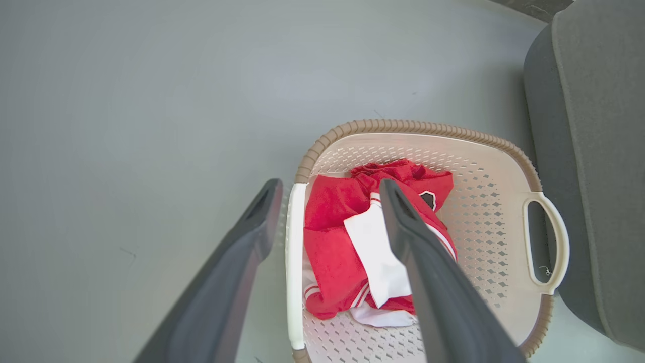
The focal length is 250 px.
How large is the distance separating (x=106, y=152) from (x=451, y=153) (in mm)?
380

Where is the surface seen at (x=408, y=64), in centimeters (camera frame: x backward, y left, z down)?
(-39.8, -14.3, -17.8)

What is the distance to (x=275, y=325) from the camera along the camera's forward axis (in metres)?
0.276

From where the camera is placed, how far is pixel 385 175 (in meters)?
0.282

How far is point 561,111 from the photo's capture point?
0.370 metres

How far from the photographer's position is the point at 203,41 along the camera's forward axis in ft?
0.971

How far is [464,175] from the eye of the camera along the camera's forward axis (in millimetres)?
314

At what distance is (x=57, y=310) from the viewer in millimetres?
216

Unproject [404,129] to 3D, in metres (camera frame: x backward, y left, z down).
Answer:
(-0.218, -0.075, -0.039)

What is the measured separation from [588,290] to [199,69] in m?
0.611

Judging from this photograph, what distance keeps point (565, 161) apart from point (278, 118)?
1.453 ft

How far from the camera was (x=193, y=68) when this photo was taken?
28.8 centimetres

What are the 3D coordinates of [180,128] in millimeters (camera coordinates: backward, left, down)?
(-276, 159, -51)

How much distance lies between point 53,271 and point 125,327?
3.42 inches

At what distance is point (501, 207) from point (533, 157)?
0.268 metres

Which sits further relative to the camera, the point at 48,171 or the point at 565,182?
the point at 565,182

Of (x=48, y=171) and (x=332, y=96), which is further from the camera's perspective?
(x=332, y=96)

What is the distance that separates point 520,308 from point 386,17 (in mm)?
439

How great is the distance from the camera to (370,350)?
0.239m

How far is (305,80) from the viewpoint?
1.095ft
